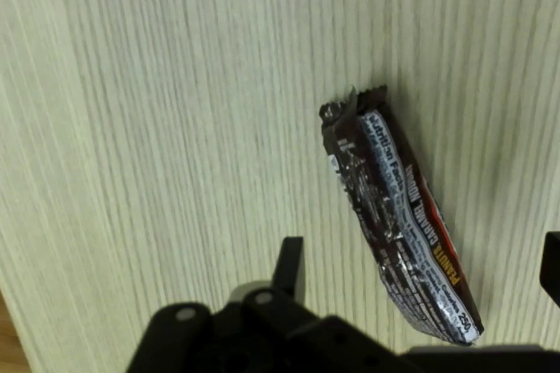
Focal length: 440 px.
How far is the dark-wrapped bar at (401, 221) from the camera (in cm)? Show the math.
Actual size ≈ 3.5 cm
Opposite edges: (365, 237), (437, 206)
Size in the image = √((437 − 365)² + (237 − 206)²) = 78 px
Distance from the camera = focal length × actual size ÷ size in the image = 440 × 3.5 ÷ 78 = 19.7 cm
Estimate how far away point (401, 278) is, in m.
0.19
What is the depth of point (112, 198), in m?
0.24
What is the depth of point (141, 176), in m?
0.23
